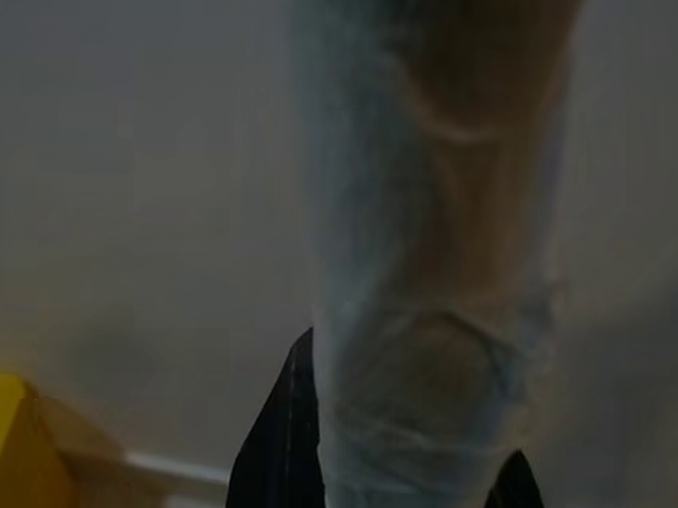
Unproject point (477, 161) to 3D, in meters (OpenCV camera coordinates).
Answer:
(0.011, -0.007, 0.049)

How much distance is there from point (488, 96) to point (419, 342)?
0.022 m

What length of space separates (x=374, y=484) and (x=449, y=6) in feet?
0.138

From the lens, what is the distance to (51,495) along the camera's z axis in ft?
2.600

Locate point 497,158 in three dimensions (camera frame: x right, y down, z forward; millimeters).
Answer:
(12, -8, 49)

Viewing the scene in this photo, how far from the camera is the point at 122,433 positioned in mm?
803

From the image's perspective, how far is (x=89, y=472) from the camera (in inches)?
34.77

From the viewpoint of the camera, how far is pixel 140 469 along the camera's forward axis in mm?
842

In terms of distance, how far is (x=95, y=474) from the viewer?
884 millimetres

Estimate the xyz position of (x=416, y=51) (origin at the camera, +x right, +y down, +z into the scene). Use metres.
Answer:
(0.006, -0.015, 0.045)

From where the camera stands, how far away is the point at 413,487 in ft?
0.189

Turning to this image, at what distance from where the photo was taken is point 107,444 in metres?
0.832

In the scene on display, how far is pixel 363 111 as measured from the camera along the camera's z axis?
0.049 meters

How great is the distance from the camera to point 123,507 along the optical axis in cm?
87.5
